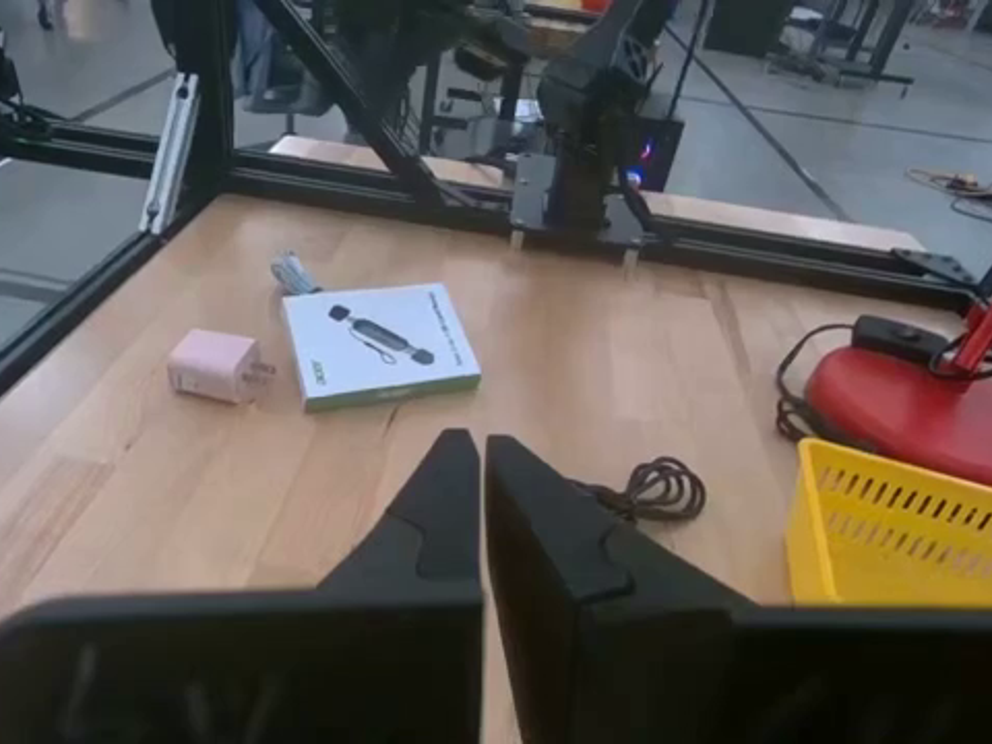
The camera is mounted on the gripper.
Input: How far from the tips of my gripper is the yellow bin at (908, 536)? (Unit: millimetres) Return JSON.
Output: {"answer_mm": 355}
